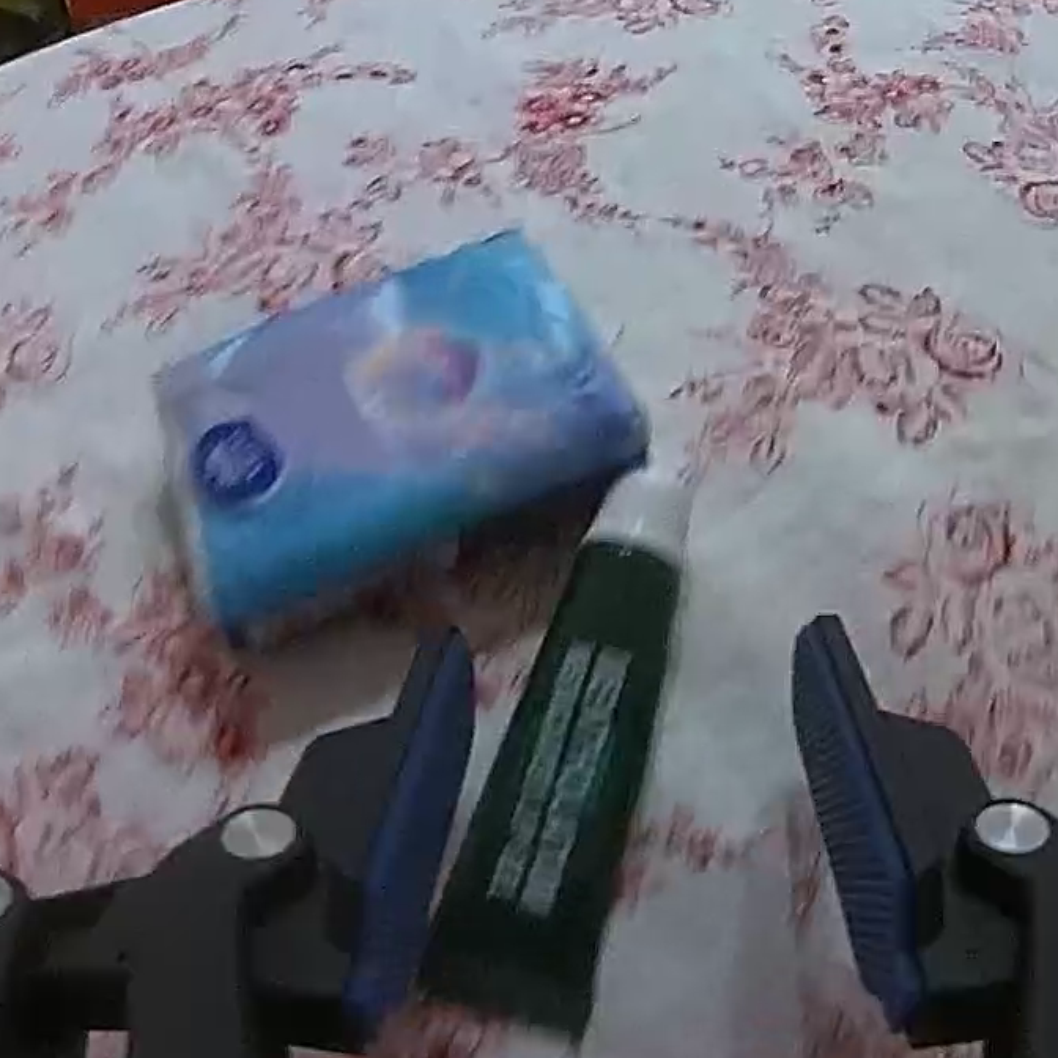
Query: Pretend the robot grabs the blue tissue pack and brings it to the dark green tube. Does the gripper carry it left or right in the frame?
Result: right
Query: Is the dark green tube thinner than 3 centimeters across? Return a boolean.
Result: True
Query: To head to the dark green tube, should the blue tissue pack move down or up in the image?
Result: down
